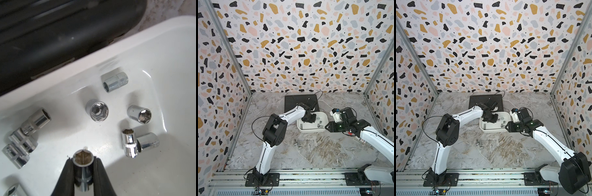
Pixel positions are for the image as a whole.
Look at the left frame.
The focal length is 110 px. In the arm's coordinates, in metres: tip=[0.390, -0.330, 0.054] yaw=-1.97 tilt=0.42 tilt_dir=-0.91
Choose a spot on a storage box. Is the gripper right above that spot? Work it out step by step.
Storage box: pixel (183, 50)
Spot straight below the gripper: (83, 164)
Gap right in the image ≈ 0.067 m
Gap up in the image ≈ 0.086 m
Image right, in the arm's axes = (cos(yaw), sin(yaw)) = (cos(-1.97), sin(-1.97)) = (-0.389, -0.921)
Image up, in the arm's axes = (-sin(yaw), cos(yaw)) = (0.921, -0.389)
Move = gap right × image right + gap up × image up = 0.067 × (-0.389, -0.921) + 0.086 × (0.921, -0.389) = (0.053, -0.095) m
Goal = tip + move = (0.390, -0.330) + (0.053, -0.095) = (0.443, -0.425) m
Distance to move = √(0.053² + (-0.095)²) = 0.109 m
Lined up (within 0.02 m)? 0.109 ≥ 0.02, so no
